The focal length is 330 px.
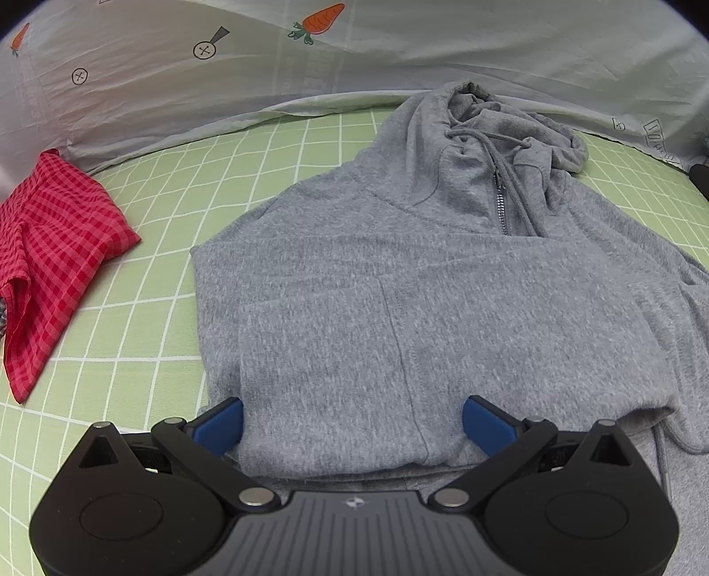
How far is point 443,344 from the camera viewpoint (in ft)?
0.526

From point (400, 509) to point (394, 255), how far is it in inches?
6.23

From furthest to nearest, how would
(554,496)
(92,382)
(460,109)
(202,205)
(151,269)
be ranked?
(460,109), (202,205), (151,269), (92,382), (554,496)

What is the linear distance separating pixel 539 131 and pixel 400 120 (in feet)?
0.473

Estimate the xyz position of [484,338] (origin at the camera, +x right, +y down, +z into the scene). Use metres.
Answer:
(0.067, 0.008, 0.161)

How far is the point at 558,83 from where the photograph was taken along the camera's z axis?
30.5 centimetres

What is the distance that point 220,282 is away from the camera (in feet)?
0.624

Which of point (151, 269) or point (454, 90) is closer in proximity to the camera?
point (151, 269)

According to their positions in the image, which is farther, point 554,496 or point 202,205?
point 202,205

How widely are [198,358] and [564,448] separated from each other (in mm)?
183

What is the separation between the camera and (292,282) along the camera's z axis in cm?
19.2

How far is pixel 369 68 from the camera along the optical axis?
31.5 cm

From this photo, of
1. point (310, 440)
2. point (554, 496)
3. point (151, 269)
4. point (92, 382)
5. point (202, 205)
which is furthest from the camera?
point (202, 205)

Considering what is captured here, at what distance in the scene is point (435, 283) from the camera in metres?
0.180

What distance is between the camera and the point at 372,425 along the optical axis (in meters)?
0.141

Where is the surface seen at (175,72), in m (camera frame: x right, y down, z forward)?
(-0.220, -0.307, 0.274)

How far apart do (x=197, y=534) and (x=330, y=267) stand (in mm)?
165

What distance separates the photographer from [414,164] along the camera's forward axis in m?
0.233

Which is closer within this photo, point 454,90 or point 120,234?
point 120,234

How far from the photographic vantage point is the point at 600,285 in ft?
0.518

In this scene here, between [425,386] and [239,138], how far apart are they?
0.350 metres

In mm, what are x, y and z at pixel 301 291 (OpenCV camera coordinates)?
(-30, -18, 188)

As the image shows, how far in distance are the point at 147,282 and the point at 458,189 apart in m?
0.237
